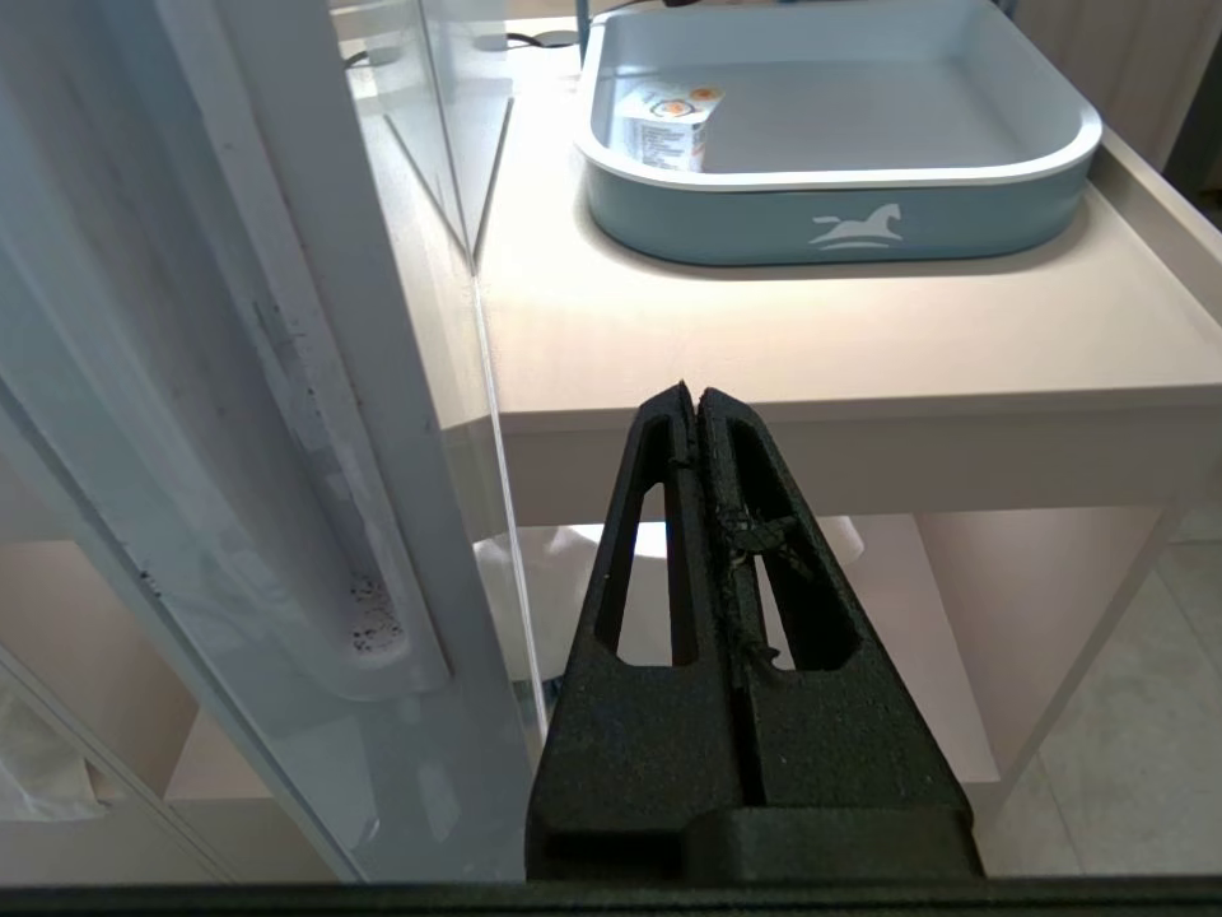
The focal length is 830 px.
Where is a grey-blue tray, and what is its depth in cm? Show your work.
Location: (840, 190)
Edge pixels: (576, 142), (1101, 121)
Span in pixels = √((1101 − 576)² + (142 − 121)²) = 525 px
Actual span ≈ 33.6 cm
Depth = focal length × actual span / span in pixels = 830 × 33.6 / 525 = 53.1 cm
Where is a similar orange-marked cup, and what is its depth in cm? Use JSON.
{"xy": [672, 127], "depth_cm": 54.4}
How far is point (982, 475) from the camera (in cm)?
47.7
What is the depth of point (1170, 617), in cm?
133.3
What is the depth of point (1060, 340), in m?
0.46
